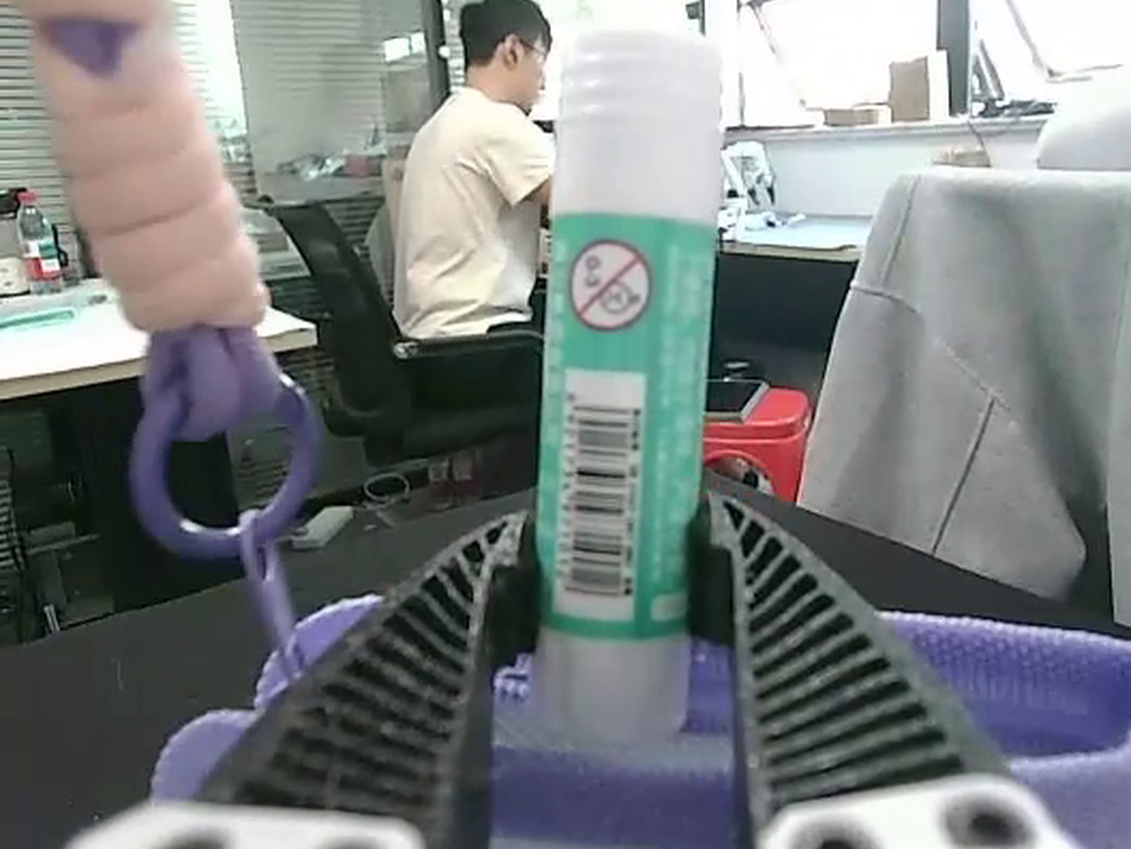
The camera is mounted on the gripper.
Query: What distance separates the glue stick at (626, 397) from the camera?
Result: 12.5 centimetres.
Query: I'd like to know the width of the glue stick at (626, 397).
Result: 2.1 centimetres.
